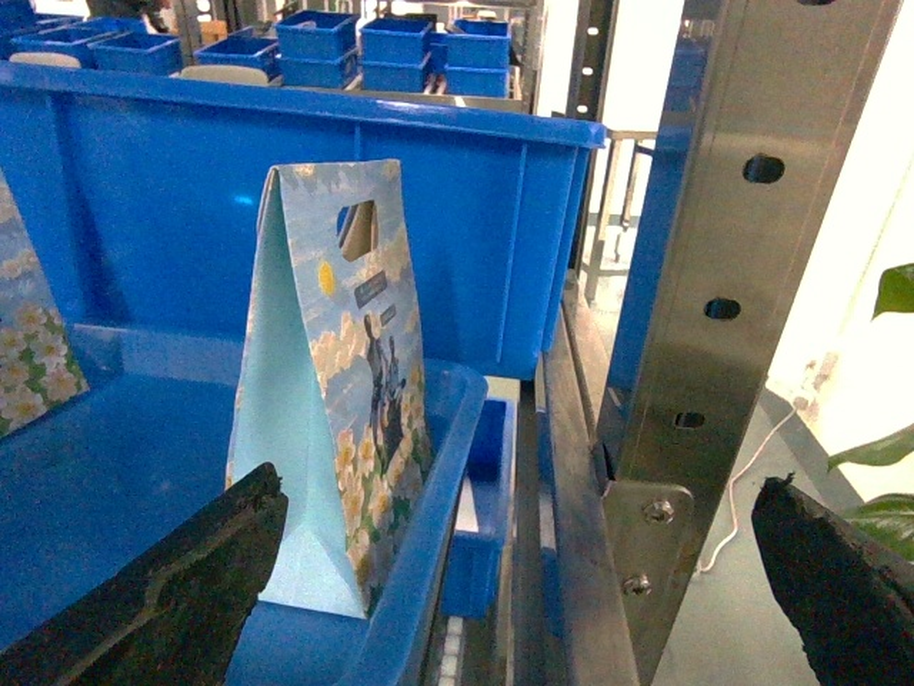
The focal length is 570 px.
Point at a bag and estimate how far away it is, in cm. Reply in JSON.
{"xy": [336, 415], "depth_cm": 18.6}
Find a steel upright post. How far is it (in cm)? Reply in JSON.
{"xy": [714, 330], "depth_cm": 20.7}
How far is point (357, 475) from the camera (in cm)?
20.7
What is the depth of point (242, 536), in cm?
8.5
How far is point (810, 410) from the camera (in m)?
1.550
